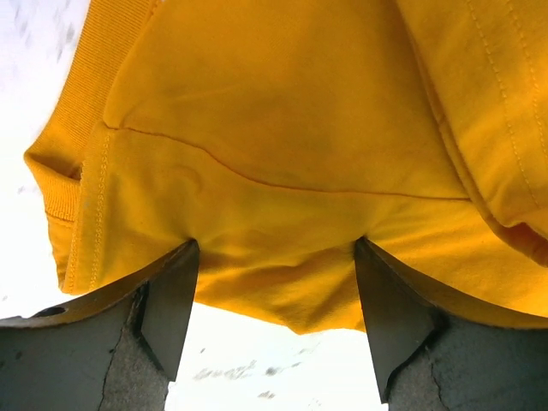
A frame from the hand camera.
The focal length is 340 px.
How far off is the point at <398, 42> from whoever took this picture, in centimetres? Roughly is fine. Leave out the unit. 11
Need depth of the point at <162, 246> from the camera. Measure in centimetres. Roughly is fine. Leave out the unit. 14
From the camera's viewpoint, is the point at <324, 337> closer in than the point at <467, 335>? (yes/no) no
How much distance separates the camera from the point at <175, 316>, in centimetres? Roughly is fine. Leave out the unit. 12
